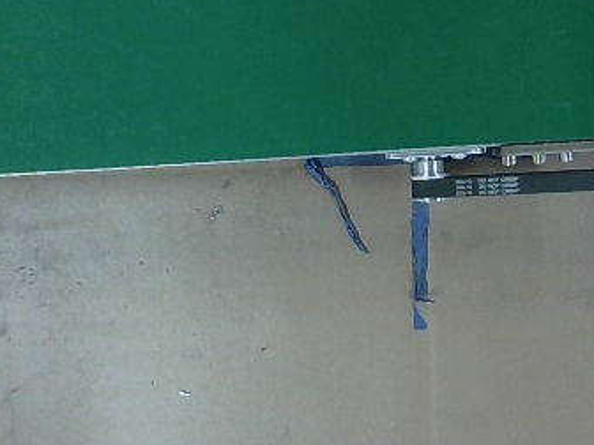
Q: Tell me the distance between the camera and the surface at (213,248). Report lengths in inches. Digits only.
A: 18.9
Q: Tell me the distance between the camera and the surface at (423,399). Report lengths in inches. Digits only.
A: 18.9
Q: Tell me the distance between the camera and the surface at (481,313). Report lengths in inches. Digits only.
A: 18.7
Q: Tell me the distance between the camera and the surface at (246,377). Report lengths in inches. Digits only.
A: 19.1
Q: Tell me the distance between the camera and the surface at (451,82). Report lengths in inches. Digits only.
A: 15.4
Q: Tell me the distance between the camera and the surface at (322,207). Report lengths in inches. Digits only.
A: 18.6
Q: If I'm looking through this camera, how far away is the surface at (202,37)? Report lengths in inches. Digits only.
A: 15.7
